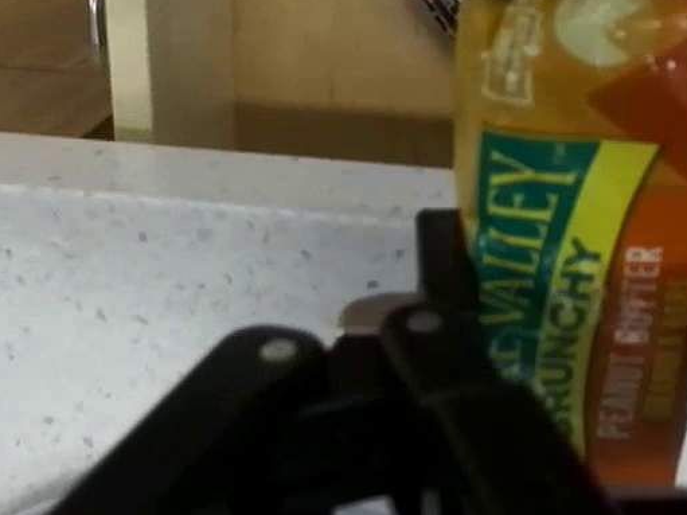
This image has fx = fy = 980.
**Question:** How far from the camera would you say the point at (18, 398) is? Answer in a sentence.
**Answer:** That's 27.7 cm.

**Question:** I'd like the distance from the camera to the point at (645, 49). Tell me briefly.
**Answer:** 12.3 cm.

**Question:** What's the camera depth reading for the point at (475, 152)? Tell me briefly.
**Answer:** Close to 13.9 cm.

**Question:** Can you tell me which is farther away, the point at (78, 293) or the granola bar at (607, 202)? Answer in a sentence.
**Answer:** The point at (78, 293) is deeper.

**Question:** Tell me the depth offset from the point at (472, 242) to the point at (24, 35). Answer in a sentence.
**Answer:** I'd say 36.1 cm.

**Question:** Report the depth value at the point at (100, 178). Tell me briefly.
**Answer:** Roughly 25.5 cm.

